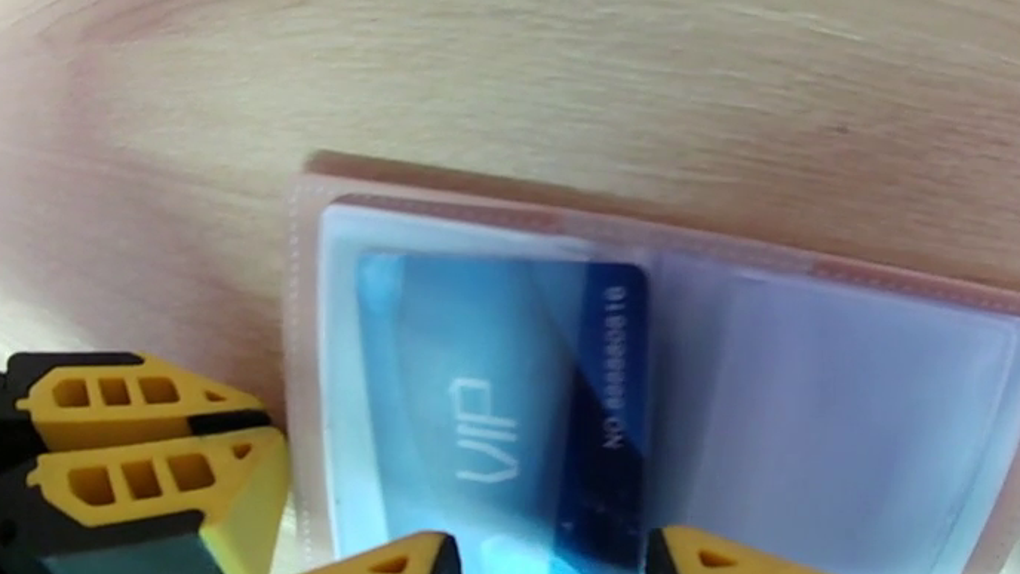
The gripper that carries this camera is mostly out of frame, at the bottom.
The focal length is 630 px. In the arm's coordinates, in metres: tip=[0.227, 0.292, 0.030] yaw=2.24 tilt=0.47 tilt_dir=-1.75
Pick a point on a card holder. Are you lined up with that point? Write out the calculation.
Card holder: pixel (853, 402)
Spot straight below the gripper: (584, 515)
Error right in the image ≈ 0.045 m
Error up in the image ≈ 0.022 m
Image right, in the arm's axes = (cos(yaw), sin(yaw)) = (cos(2.24), sin(2.24)) = (-0.620, 0.784)
Image up, in the arm's axes = (-sin(yaw), cos(yaw)) = (-0.784, -0.620)
Move = error right × image right + error up × image up = 0.045 × (-0.620, 0.784) + 0.022 × (-0.784, -0.620) = (-0.045, 0.022) m
Goal = tip + move = (0.227, 0.292) + (-0.045, 0.022) = (0.182, 0.314) m
Distance to move = √((-0.045)² + 0.022²) = 0.050 m
Lined up (within 0.02 m)? 0.050 ≥ 0.02, so no
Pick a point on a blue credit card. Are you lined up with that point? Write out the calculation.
Blue credit card: pixel (481, 402)
Spot straight below the gripper: (584, 515)
Error right in the image ≈ -0.019 m
Error up in the image ≈ 0.020 m
Image right, in the arm's axes = (cos(yaw), sin(yaw)) = (cos(2.24), sin(2.24)) = (-0.620, 0.784)
Image up, in the arm's axes = (-sin(yaw), cos(yaw)) = (-0.784, -0.620)
Move = error right × image right + error up × image up = -0.019 × (-0.620, 0.784) + 0.020 × (-0.784, -0.620) = (-0.004, -0.027) m
Goal = tip + move = (0.227, 0.292) + (-0.004, -0.027) = (0.223, 0.265) m
Distance to move = √((-0.004)² + (-0.027)²) = 0.027 m
Lined up (within 0.02 m)? 0.027 ≥ 0.02, so no
